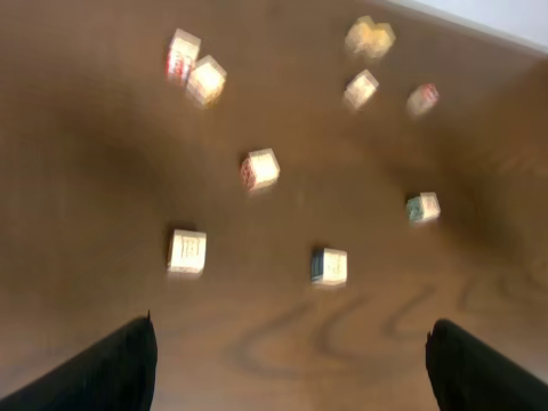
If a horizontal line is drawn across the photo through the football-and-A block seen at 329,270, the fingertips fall below it.
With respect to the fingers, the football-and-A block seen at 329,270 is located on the right.
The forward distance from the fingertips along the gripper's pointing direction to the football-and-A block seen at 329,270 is 27 cm.
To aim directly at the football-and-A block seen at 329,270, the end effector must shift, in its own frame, down.
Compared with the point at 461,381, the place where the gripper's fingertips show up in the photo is higher.
